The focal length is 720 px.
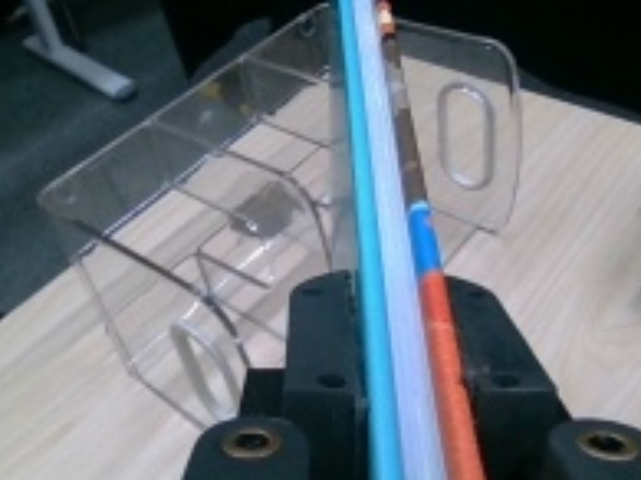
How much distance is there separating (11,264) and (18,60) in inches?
35.61

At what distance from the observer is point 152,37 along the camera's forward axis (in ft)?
7.078

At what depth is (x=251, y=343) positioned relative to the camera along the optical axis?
461mm

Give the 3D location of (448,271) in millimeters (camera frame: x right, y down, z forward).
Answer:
(88, 22, 490)

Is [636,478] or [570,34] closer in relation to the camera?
[636,478]

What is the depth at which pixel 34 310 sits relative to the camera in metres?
0.504

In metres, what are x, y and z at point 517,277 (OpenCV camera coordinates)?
(0.132, 0.026, 0.477)

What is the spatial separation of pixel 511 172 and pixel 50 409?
32.7 cm

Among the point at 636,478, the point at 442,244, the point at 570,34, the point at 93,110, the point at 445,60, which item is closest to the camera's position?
the point at 636,478

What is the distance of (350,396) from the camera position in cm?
7.7

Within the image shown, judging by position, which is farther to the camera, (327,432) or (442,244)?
(442,244)

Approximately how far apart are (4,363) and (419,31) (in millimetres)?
343

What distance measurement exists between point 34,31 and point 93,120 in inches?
24.47

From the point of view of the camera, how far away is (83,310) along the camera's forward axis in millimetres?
498

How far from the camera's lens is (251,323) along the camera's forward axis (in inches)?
18.71

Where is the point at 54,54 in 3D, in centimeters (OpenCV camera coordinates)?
(-75.6, -52.4, 207.6)

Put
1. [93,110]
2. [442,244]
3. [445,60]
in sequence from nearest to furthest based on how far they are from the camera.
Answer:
1. [445,60]
2. [442,244]
3. [93,110]

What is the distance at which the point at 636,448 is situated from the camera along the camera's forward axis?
0.227ft

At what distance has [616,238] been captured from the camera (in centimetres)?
49.5

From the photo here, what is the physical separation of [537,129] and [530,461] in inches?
21.70

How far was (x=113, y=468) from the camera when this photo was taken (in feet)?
1.324

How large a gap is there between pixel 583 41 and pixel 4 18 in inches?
77.52

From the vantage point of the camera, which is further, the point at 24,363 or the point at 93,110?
the point at 93,110
